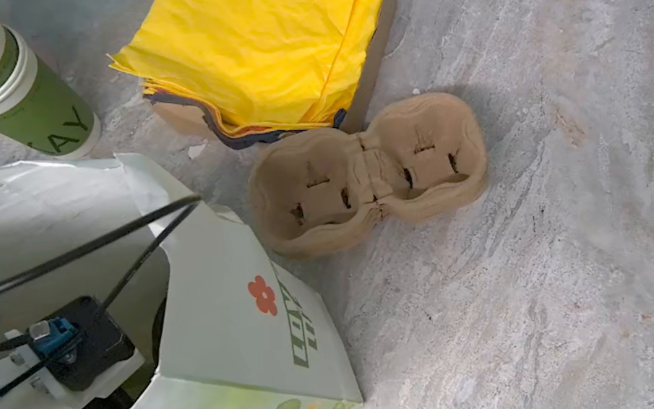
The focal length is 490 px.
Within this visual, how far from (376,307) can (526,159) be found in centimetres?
21.3

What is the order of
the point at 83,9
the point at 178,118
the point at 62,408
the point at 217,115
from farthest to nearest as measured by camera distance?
the point at 83,9
the point at 178,118
the point at 217,115
the point at 62,408

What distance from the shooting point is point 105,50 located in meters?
0.677

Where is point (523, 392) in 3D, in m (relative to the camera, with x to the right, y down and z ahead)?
(0.177, 0.159, 0.403)

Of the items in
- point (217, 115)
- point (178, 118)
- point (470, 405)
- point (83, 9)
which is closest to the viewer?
point (470, 405)

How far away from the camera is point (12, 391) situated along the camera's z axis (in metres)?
0.240

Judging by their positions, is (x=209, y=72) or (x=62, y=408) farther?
(x=209, y=72)

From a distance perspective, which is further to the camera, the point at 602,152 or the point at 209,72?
the point at 209,72

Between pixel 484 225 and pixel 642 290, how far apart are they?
165mm

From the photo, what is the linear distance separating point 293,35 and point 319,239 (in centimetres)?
23.3

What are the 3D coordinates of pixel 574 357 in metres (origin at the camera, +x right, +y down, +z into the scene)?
(0.226, 0.131, 0.401)

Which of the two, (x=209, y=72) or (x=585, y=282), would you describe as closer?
(x=585, y=282)

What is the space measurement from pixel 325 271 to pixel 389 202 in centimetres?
10.4

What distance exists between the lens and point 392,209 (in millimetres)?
441

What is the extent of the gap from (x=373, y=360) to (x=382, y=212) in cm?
12.9

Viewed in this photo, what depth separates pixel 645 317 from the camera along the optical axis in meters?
0.395

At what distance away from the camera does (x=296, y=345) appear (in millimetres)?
339

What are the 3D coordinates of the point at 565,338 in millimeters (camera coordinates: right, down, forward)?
(221, 117, 409)

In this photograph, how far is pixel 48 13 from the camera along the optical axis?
2.361 ft

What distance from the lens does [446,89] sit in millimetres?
543

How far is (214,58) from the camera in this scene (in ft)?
1.881

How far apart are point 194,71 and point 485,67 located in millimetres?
308

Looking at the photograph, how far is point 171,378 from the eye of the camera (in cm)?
22.3
